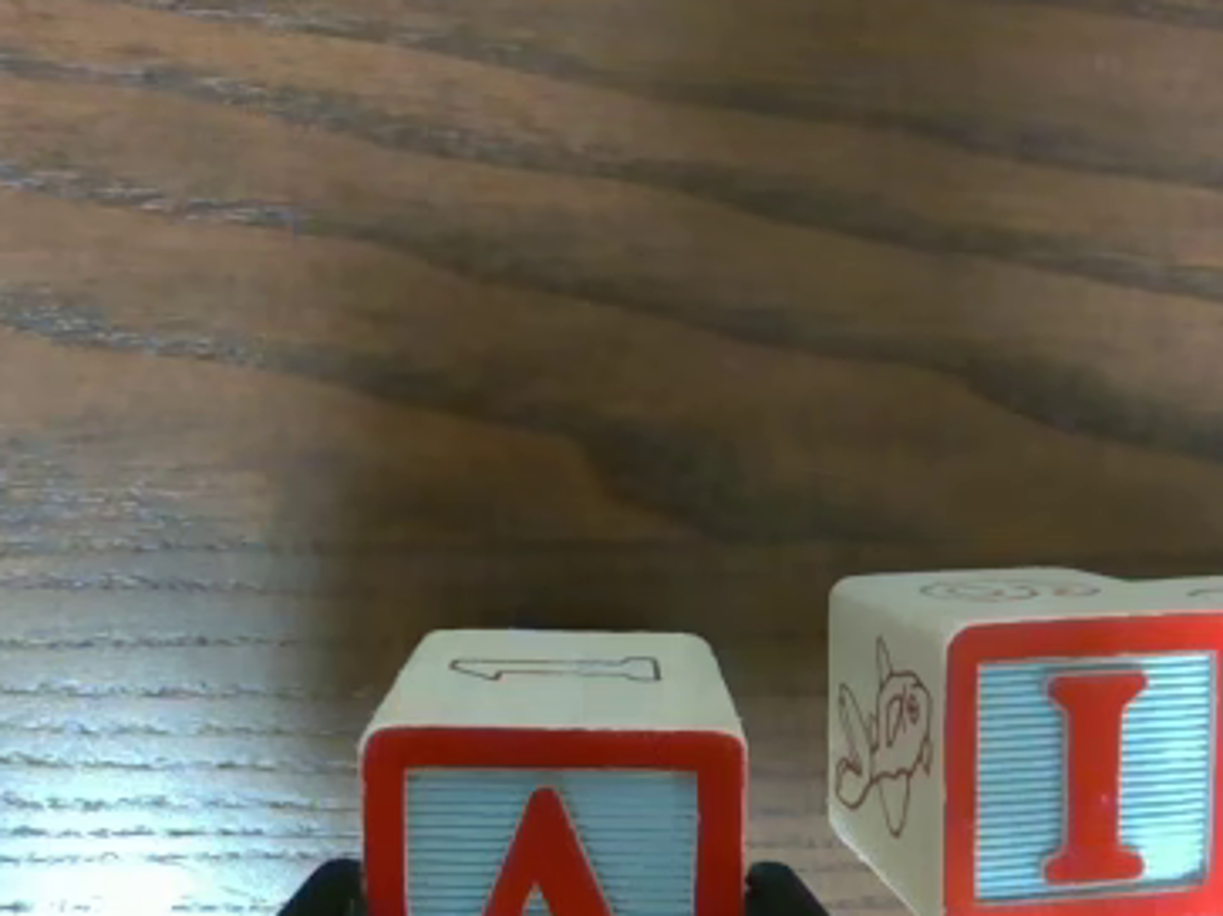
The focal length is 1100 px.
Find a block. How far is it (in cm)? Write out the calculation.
Location: (554, 742)
Edges: (366, 849), (743, 858)
Apparent size = sqrt((743 - 366)**2 + (858 - 849)**2) = 377 px
Actual size ~ 2.9 cm
Depth = focal length * actual size / apparent size = 1100 * 2.9 / 377 = 8.5 cm
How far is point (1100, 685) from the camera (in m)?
0.096
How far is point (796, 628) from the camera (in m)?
0.125
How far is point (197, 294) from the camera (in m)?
0.115
